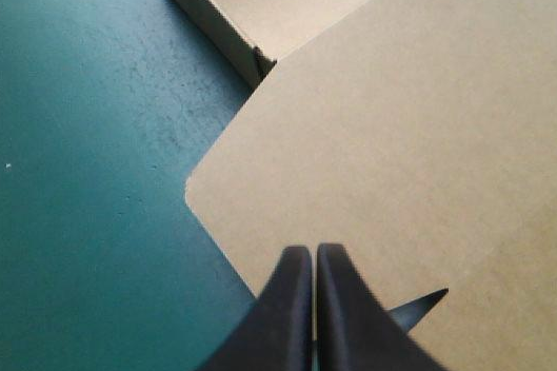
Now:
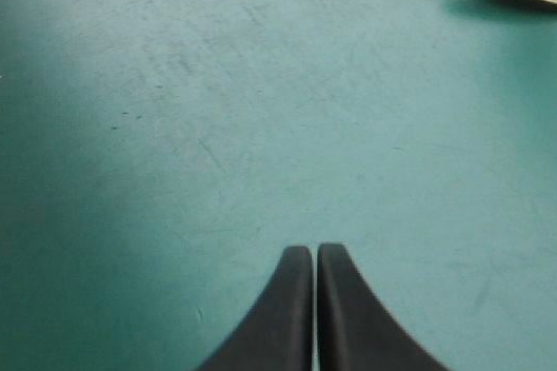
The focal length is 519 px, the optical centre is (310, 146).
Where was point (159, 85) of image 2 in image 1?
[153, 165]
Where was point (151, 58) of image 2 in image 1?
[142, 135]
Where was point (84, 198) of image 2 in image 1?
[105, 285]
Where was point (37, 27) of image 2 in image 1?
[34, 105]
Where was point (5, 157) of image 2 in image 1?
[32, 248]
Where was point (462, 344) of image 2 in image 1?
out of view
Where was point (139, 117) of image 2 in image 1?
[140, 200]
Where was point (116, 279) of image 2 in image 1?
[141, 358]
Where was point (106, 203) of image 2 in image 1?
[124, 289]
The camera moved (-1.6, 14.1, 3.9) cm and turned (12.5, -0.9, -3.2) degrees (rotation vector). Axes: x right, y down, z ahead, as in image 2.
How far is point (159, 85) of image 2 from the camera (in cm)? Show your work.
In image 1: (153, 165)
Lens distortion: small
Corrected for the turn = (153, 165) rotated by (-12.5, 0.9, 3.2) degrees = (153, 272)
Parallax in y = 272 - 85 = 187 px
Pixels from centre = 272 - 146 = 126 px
Depth = (focal length * move down - pixels from centre * move ahead) / parallax = (519 * 14.1 - 126 * 3.9) / 187 = (7317.9 - 491.4) / 187 = 6826.5 / 187 = 36.5 cm
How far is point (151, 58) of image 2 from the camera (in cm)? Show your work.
In image 1: (142, 135)
Lens distortion: small
Corrected for the turn = (142, 135) rotated by (-12.5, 0.9, 3.2) degrees = (146, 240)
Parallax in y = 240 - 58 = 182 px
Pixels from centre = 240 - 146 = 94 px
Depth = (focal length * move down - pixels from centre * move ahead) / parallax = (519 * 14.1 - 94 * 3.9) / 182 = (7317.9 - 366.6) / 182 = 6951.3 / 182 = 38.2 cm
